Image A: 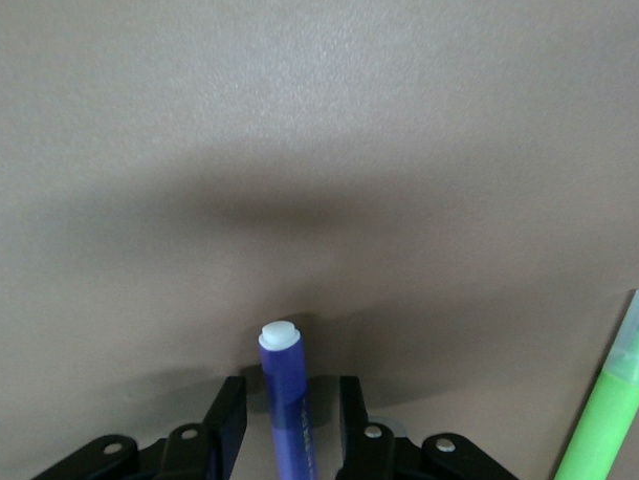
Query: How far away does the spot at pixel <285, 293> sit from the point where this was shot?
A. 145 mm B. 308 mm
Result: A
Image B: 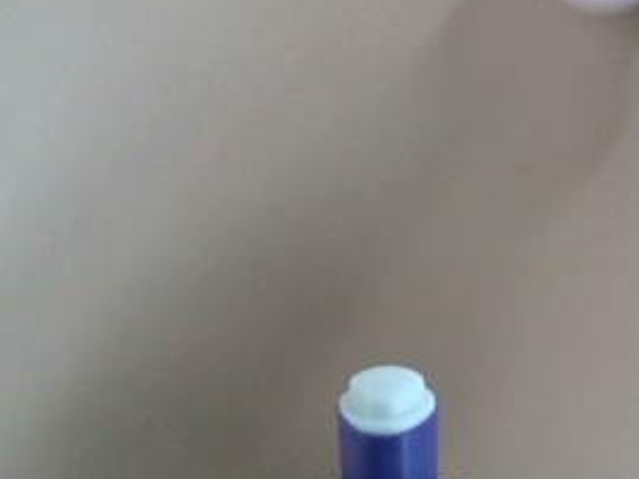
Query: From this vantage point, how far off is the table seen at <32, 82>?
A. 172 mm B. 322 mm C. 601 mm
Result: B
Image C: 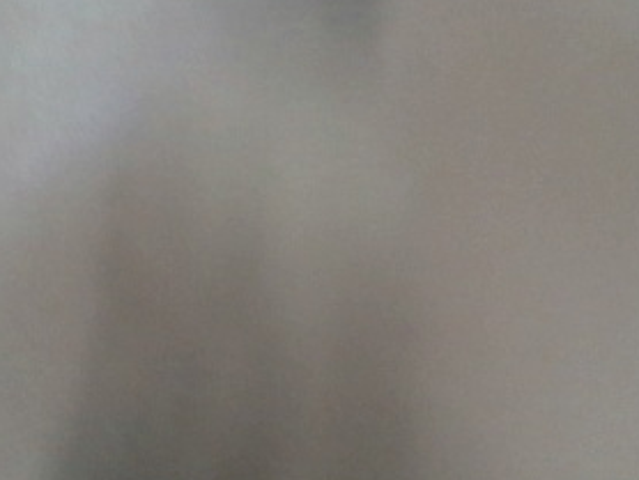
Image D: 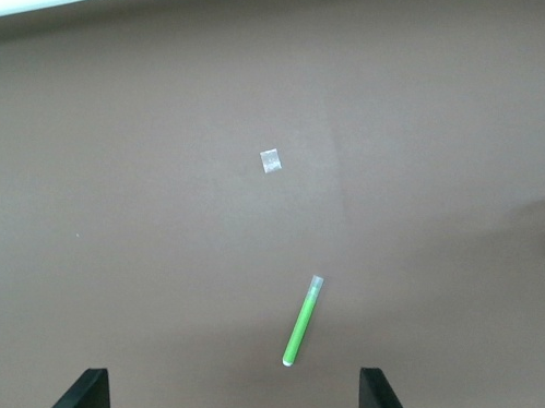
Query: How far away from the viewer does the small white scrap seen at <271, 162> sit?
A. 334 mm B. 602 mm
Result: B
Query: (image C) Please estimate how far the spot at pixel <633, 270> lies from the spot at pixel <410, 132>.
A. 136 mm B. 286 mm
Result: A
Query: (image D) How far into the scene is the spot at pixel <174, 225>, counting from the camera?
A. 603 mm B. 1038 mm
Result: A
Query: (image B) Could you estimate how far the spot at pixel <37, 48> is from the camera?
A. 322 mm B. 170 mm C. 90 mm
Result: A
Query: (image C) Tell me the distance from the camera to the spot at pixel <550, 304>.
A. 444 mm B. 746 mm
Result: A
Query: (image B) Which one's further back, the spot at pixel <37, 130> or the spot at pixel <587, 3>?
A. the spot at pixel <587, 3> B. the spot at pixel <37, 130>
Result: A
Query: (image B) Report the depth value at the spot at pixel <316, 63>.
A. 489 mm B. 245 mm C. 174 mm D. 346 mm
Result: D
